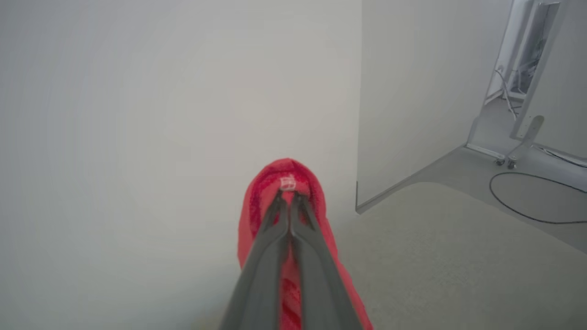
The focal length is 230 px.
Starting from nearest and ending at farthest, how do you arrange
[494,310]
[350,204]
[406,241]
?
[494,310], [406,241], [350,204]

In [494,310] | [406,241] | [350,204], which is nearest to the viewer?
[494,310]

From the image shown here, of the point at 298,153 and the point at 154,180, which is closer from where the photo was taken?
the point at 154,180

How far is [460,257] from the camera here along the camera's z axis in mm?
449

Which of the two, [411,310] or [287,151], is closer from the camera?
[411,310]

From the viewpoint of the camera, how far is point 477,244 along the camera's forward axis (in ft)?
1.54

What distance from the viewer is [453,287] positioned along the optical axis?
1.306 ft

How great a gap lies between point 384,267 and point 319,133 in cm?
31.6

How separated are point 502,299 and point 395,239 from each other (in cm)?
20.3

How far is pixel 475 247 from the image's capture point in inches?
18.26

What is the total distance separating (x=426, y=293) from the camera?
39.4 cm

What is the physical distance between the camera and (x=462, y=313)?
0.36m

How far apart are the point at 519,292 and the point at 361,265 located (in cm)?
28.3

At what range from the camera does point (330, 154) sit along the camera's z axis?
1.908ft

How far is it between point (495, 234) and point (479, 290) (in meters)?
0.17

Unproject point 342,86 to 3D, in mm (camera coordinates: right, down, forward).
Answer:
(114, -163, 508)

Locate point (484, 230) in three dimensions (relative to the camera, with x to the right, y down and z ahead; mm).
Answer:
(442, 166, 497)

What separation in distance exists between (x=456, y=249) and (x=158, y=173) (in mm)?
606

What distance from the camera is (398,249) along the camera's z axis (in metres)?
0.48

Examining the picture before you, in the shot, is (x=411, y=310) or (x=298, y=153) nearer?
(x=411, y=310)

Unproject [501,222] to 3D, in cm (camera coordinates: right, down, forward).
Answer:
(49.8, 15.2, 51.3)

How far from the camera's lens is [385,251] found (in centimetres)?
47.7

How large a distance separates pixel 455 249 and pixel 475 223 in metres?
0.11
